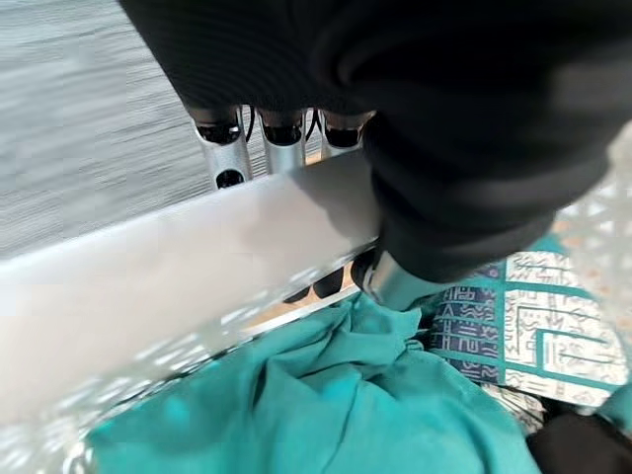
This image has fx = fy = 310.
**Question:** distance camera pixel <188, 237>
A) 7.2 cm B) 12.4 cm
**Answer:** A

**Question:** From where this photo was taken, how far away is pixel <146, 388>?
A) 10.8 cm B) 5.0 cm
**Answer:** A

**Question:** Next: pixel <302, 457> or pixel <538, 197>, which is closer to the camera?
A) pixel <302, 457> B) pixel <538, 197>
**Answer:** B

